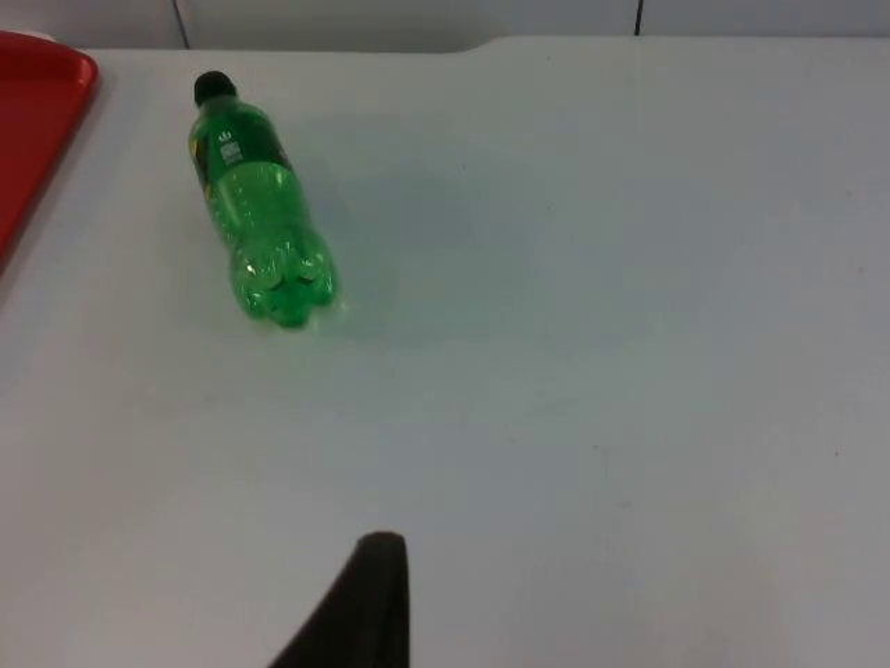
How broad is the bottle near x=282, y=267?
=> 5.9 cm
